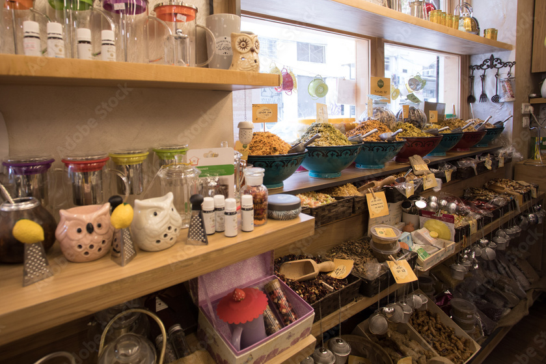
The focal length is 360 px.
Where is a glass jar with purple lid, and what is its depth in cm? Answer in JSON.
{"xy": [131, 24], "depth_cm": 65.3}
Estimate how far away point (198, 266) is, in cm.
58.2
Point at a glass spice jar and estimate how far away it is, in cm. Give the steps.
Pixel: (256, 194)
Edges: (252, 168), (262, 224)
Size in pixels = sqrt((262 - 252)^2 + (224 - 168)^2) = 57 px
Physical size: about 11.2 cm
Depth = focal length * physical size / size in pixels = 360 * 11.2 / 57 = 70.7 cm
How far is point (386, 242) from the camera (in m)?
0.992
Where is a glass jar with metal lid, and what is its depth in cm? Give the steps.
Pixel: (185, 24)
Edges: (166, 2), (211, 58)
Size in pixels = sqrt((211 - 166)^2 + (58 - 2)^2) = 72 px
Physical size: about 13.8 cm
Depth = focal length * physical size / size in pixels = 360 * 13.8 / 72 = 69.0 cm
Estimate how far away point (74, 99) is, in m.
0.663
